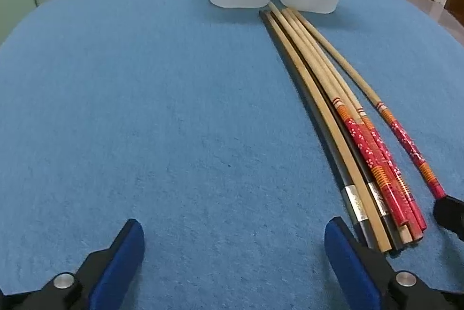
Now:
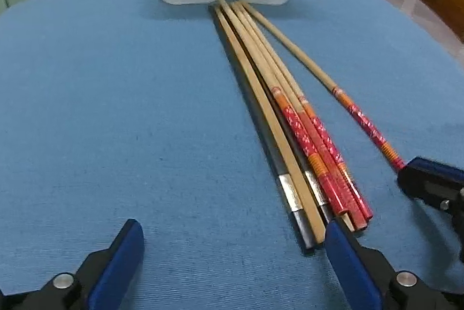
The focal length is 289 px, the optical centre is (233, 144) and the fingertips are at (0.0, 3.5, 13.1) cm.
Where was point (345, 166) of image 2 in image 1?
[402, 179]
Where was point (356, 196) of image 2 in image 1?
[413, 208]
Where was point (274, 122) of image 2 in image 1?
[337, 133]
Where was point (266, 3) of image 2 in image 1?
[315, 11]
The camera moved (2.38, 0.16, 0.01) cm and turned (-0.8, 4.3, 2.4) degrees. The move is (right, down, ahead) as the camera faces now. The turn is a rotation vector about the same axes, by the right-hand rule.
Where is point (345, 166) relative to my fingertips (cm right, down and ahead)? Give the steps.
Match in image 1: (402, 179)
Lens distortion: too large to triangulate
Depth by eye ≈ 14.4 cm
Right of the camera ≈ 5.9 cm
Down from the camera ≈ 1.2 cm
Offset = (right, down, depth) - fingertips = (5.9, 1.2, 14.4) - (0.0, 3.5, 13.1) = (5.9, -2.3, 1.3) cm
Would the fingertips close on that exact spot? no
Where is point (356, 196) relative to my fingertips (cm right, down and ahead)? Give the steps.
Match in image 1: (413, 208)
Lens distortion: too large to triangulate
Depth by eye ≈ 13.3 cm
Right of the camera ≈ 6.1 cm
Down from the camera ≈ 2.6 cm
Offset = (right, down, depth) - fingertips = (6.1, 2.6, 13.3) - (0.0, 3.5, 13.1) = (6.1, -0.9, 0.2) cm
Would the fingertips close on that exact spot? no
